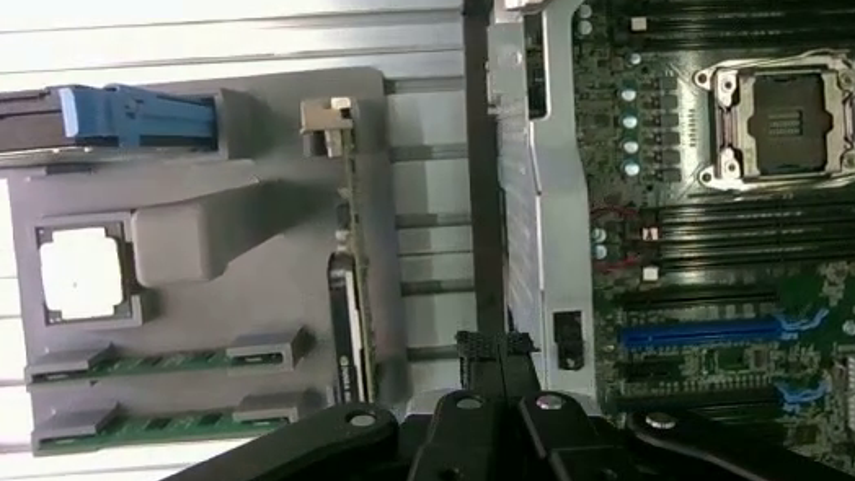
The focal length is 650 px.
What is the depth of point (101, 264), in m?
0.350
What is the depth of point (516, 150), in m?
0.261
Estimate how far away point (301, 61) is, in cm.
37.2
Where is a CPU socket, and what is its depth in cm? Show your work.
Position in the image: (784, 111)
Opposite edges: (780, 59), (787, 188)
Apparent size = sqrt((787 - 780)^2 + (188 - 59)^2) = 129 px
Physical size ≈ 7.4 cm
Depth = focal length * physical size / apparent size = 650 * 7.4 / 129 = 37.3 cm
